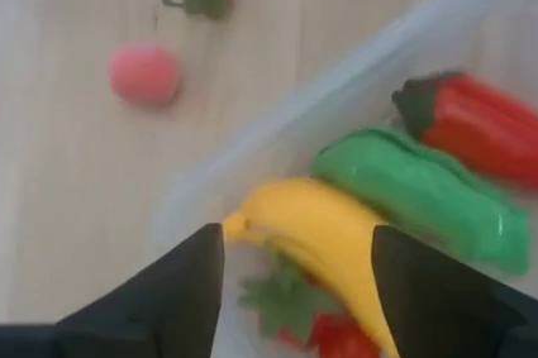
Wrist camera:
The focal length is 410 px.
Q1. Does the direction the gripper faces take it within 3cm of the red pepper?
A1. No

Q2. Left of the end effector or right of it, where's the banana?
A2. Right

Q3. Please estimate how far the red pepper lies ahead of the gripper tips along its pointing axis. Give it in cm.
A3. 5.5cm

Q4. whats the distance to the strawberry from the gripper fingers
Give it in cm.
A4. 5.3cm

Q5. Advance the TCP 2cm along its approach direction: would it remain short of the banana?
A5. Yes

